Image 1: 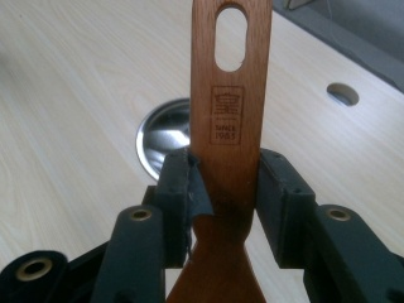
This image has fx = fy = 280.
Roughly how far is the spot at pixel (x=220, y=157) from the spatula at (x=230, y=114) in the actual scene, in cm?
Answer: 1.5 cm
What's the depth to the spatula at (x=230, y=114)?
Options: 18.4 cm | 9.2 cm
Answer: 9.2 cm
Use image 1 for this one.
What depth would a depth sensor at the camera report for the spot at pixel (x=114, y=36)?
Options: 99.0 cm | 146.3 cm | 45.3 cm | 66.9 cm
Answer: 45.3 cm
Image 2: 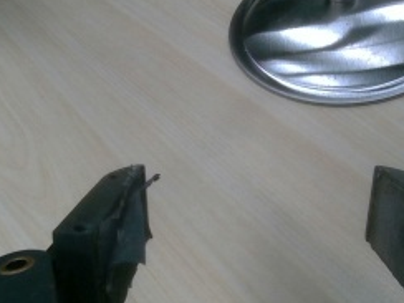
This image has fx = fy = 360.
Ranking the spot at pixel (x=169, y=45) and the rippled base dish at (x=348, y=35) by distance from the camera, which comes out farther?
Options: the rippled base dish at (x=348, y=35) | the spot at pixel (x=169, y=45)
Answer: the spot at pixel (x=169, y=45)
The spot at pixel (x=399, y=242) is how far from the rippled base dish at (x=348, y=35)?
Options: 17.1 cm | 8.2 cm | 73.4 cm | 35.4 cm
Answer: 17.1 cm
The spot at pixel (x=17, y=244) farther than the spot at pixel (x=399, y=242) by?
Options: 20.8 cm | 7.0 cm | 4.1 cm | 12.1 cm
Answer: 12.1 cm
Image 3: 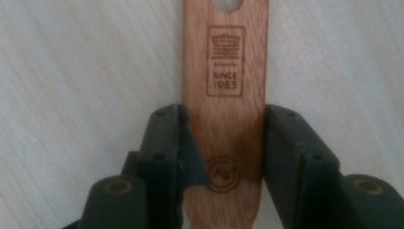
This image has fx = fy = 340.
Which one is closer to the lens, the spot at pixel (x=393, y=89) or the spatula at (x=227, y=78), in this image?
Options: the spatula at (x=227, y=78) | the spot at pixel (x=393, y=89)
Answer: the spatula at (x=227, y=78)
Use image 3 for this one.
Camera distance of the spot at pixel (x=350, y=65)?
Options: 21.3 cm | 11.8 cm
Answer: 11.8 cm
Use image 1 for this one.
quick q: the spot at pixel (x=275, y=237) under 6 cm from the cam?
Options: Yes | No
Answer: No
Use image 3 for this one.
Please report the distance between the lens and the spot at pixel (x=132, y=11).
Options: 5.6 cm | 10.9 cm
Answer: 10.9 cm
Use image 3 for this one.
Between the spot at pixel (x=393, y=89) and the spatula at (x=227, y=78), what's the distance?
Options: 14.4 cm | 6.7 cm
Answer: 6.7 cm
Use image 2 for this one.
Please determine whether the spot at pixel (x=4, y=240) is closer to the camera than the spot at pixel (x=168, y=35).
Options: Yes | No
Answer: Yes
